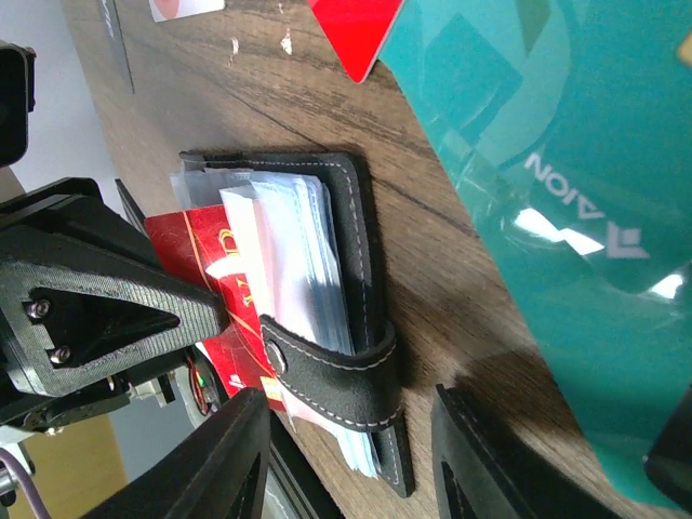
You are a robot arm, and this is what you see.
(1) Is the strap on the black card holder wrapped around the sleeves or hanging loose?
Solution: The strap is wrapped around the sleeves.
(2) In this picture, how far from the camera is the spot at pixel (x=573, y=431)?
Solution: It's roughly 7.0 cm from the lens.
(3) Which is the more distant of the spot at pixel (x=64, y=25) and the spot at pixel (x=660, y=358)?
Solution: It's the spot at pixel (x=64, y=25).
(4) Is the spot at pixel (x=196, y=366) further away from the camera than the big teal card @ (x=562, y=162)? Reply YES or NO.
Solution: YES
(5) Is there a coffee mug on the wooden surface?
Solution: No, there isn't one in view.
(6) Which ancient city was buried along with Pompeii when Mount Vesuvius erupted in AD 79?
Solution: Herculaneum was also buried by the eruption.
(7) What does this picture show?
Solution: A black card holder with white stitching, clear plastic sleeves and a red card lies on a wooden surface between black gripper fingers, with a large teal item to the right.
